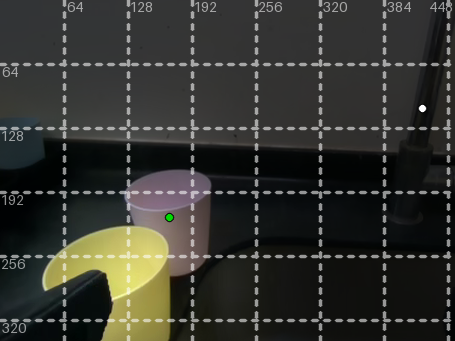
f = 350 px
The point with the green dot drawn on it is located 8.5 inches from the end effector's fingertips.
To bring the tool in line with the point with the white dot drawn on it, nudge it right.
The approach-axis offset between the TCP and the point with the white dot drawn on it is 11.7 inches.
